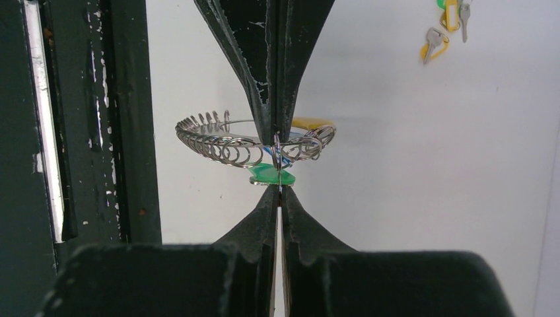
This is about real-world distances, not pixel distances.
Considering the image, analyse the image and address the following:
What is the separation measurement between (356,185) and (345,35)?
0.655 ft

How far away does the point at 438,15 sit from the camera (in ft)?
1.327

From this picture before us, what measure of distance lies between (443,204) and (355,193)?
17.3 centimetres

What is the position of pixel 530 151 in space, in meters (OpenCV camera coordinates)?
(0.454, -0.013, 0.514)

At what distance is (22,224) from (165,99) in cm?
18.2

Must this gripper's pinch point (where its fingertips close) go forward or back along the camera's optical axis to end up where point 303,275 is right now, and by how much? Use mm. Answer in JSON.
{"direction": "back", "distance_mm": 104}

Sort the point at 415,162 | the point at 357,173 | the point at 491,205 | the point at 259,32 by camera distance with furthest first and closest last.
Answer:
the point at 491,205, the point at 415,162, the point at 357,173, the point at 259,32

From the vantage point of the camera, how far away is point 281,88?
0.367ft

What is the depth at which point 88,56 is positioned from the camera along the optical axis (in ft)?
0.899

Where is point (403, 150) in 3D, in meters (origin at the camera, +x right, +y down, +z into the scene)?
(0.180, -0.012, 0.420)

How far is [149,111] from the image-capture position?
305 millimetres

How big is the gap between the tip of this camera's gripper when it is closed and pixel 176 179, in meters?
0.207

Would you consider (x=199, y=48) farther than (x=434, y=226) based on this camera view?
No

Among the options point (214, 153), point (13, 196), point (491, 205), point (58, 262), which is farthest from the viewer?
point (491, 205)

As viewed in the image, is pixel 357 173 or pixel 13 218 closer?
pixel 13 218

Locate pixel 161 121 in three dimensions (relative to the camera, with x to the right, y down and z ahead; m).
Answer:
(-0.131, -0.040, 0.306)

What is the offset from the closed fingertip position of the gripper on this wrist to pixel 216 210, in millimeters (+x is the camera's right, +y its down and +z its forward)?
(-77, 45, 190)

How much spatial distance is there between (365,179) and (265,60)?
1.097 ft

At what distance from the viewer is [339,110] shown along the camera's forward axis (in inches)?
14.78

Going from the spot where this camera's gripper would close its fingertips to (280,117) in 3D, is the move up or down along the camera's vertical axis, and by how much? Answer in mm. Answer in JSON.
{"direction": "up", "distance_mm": 35}

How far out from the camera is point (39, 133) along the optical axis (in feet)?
0.878

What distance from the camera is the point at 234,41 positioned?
0.093 metres

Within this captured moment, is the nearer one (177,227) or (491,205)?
(177,227)

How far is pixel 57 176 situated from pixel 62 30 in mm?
140

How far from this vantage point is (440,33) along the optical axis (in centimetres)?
40.8

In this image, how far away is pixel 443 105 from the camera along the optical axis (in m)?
0.432

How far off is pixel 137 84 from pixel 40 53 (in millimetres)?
82
